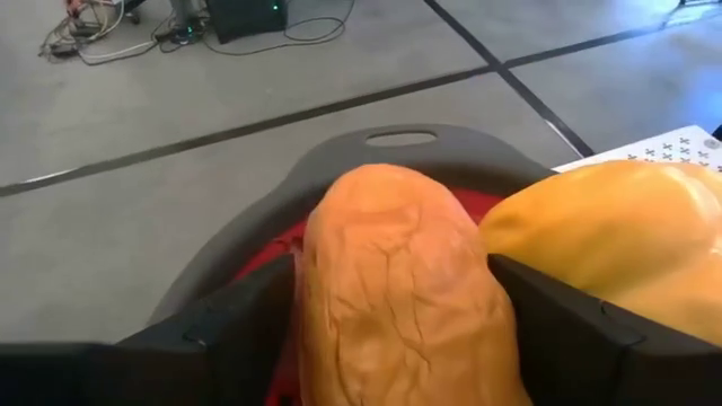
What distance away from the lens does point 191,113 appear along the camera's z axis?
2.02 m

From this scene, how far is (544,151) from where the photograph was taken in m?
1.72

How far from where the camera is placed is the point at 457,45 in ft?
7.65

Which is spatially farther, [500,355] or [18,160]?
[18,160]

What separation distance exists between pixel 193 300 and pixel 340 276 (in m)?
0.08

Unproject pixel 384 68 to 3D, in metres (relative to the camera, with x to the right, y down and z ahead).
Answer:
(0.125, -0.846, 2.222)

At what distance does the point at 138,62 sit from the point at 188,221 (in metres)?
1.56

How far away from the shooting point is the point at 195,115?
2015 mm

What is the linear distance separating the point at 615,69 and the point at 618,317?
2608 mm

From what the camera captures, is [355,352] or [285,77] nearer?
[355,352]

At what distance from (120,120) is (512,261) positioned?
242.6 cm

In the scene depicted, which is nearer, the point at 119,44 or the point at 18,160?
the point at 18,160

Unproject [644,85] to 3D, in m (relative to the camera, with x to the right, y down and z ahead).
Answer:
(1.555, -0.675, 1.999)

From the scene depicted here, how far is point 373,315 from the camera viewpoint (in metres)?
0.08

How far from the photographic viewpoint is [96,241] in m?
1.48

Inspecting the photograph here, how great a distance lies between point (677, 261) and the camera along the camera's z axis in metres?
0.08

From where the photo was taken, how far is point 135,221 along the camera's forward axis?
1.54 m
